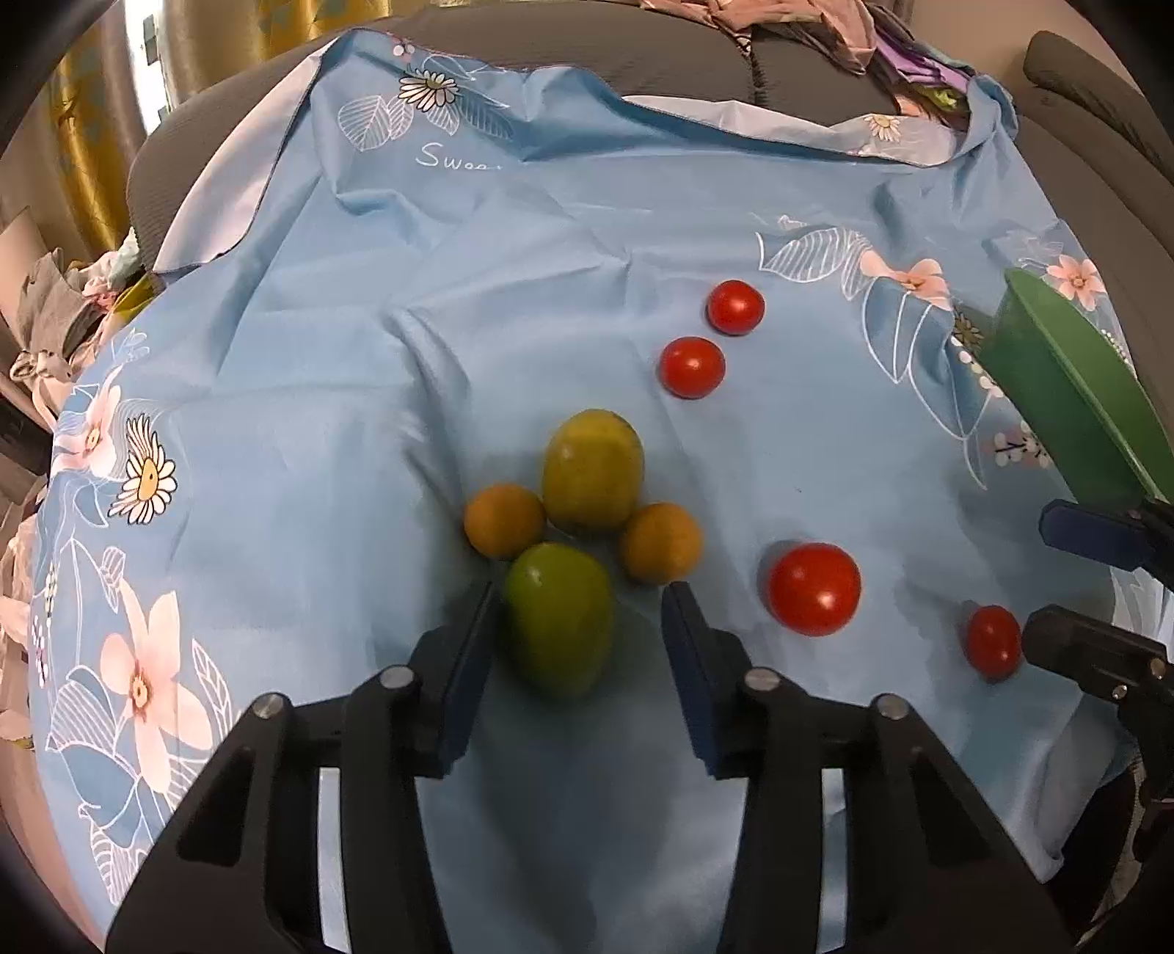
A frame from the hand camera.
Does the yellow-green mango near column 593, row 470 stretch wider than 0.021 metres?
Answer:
Yes
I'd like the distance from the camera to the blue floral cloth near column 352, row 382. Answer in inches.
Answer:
6.0 inches
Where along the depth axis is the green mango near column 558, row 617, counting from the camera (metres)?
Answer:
0.112 metres
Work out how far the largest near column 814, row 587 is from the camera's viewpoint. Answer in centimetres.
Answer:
12.2 centimetres
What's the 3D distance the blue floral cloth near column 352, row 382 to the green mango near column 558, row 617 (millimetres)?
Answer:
118 millimetres
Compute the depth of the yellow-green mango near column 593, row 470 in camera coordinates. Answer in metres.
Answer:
0.135 metres
